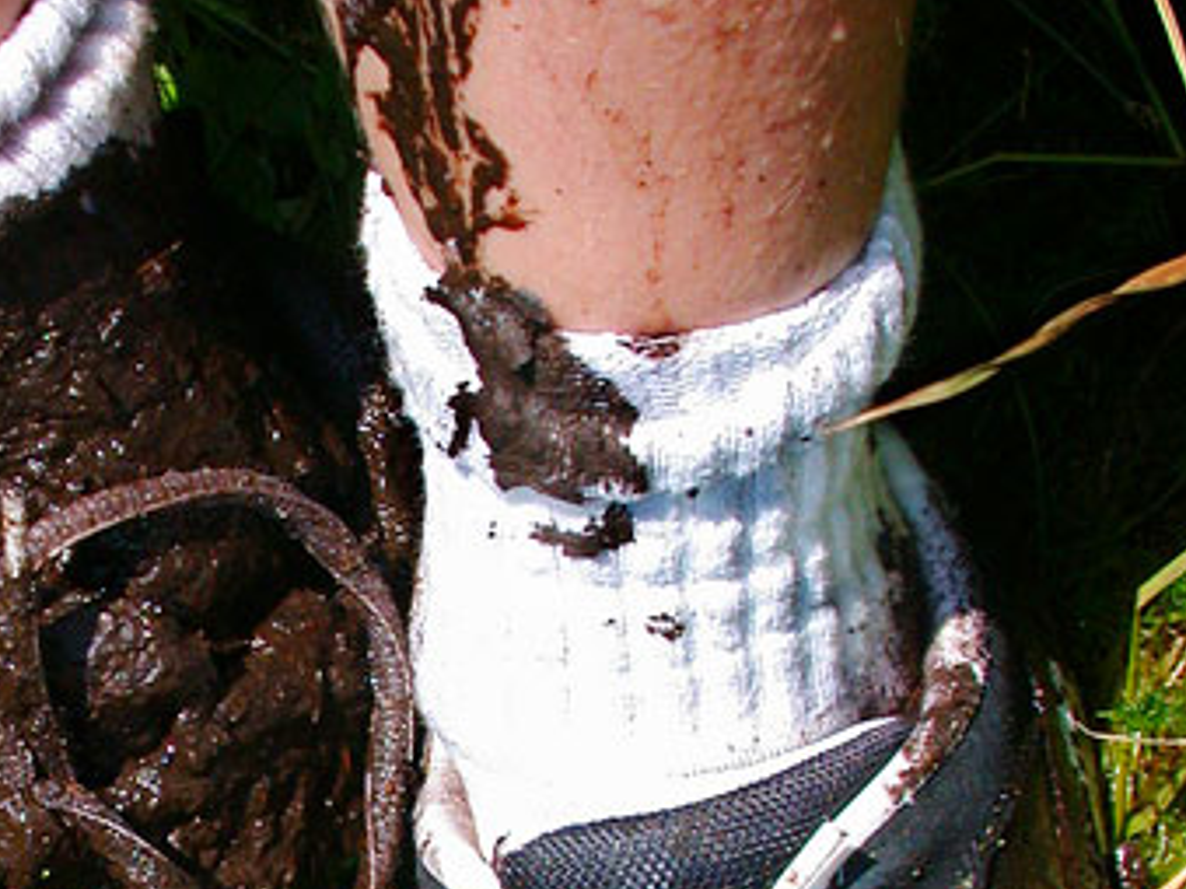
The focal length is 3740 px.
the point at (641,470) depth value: 51 cm
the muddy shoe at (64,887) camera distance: 58 cm
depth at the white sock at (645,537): 52 cm
